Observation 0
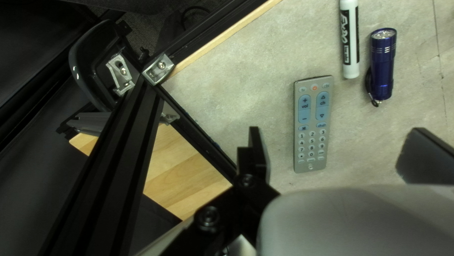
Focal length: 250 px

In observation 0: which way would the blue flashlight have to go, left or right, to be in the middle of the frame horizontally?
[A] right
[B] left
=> [B]
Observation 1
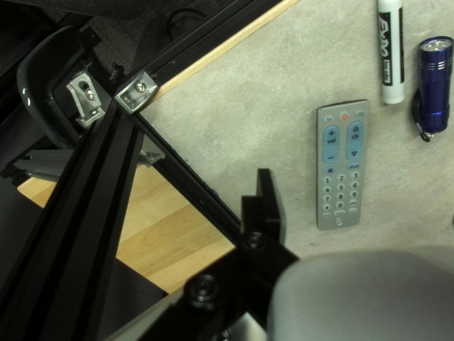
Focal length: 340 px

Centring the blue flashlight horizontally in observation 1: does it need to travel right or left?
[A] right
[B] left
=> [B]
